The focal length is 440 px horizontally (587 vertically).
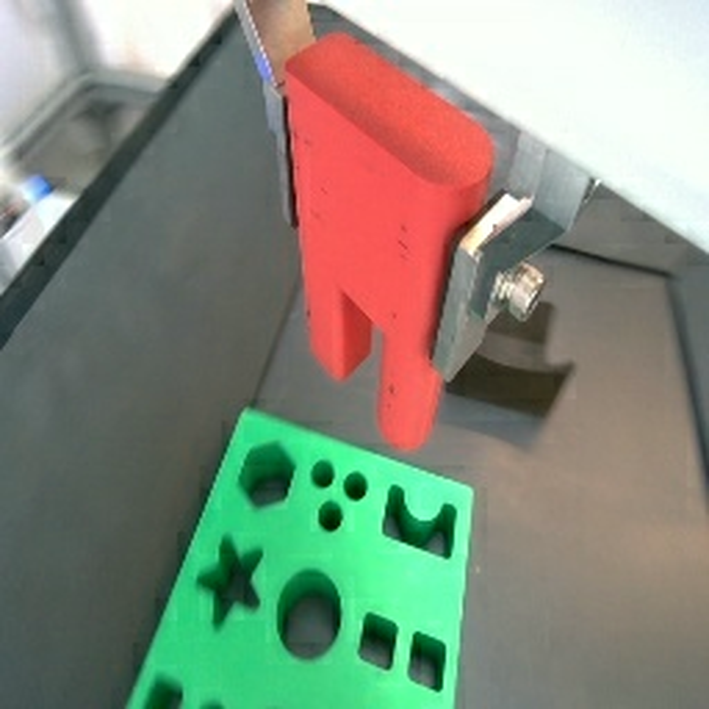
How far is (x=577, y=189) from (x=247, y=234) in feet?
1.56

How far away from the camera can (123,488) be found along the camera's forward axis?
36.9cm

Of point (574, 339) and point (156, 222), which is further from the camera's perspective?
point (574, 339)

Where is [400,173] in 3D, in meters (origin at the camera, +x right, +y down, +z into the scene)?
(0.014, -0.035, 0.110)

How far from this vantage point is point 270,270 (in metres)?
0.54

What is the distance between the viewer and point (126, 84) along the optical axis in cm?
81.2

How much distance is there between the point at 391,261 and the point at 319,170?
0.03m

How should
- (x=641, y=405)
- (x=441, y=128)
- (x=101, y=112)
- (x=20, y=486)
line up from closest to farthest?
(x=441, y=128) → (x=20, y=486) → (x=641, y=405) → (x=101, y=112)

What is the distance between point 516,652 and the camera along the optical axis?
0.38 metres

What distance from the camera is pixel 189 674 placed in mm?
324

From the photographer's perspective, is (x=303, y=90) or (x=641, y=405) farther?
(x=641, y=405)

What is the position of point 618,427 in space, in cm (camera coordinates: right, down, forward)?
(30.8, 6.0, 48.5)

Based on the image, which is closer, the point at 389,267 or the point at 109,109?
the point at 389,267

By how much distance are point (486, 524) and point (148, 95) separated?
0.79 m

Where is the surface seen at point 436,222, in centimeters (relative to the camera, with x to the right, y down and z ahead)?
(2.3, -2.6, 11.1)

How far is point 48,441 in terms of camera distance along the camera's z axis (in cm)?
33.4

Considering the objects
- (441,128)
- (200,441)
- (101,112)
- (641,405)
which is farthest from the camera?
(101,112)

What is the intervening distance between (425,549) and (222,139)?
16.55 inches

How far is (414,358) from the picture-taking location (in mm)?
149

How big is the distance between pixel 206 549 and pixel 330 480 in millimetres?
123

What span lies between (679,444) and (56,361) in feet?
2.04

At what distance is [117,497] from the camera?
36.5 cm

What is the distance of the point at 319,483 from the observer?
1.383 ft
